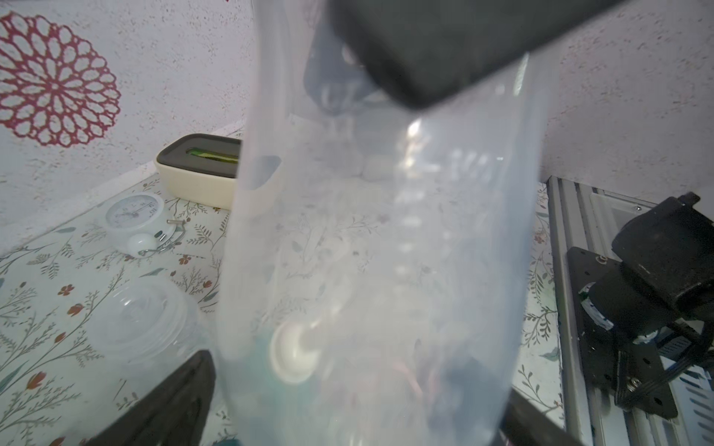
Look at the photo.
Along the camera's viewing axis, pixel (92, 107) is 16.6 in out.
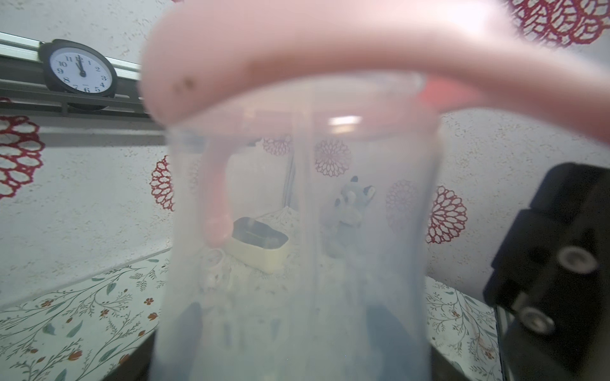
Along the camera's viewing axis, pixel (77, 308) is 15.4 in out.
